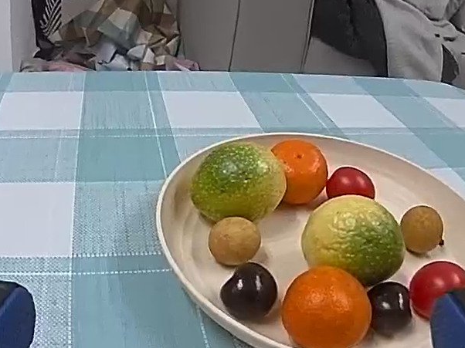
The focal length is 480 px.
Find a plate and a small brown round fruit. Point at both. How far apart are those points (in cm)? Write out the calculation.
Plate: at (405, 185), depth ≈ 31.6 cm
Small brown round fruit: at (233, 238), depth ≈ 23.6 cm
Difference in the image plane ≈ 12.2 cm
Depth difference = 31.6 - 23.6 = 8.0 cm
Straight-line distance = sqrt(difference in the image plane^2 + depth difference^2) = sqrt(12.2^2 + 8.0^2) = 14.6 cm
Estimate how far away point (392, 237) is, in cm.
21.6
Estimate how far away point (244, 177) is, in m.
0.249
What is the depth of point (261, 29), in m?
1.014
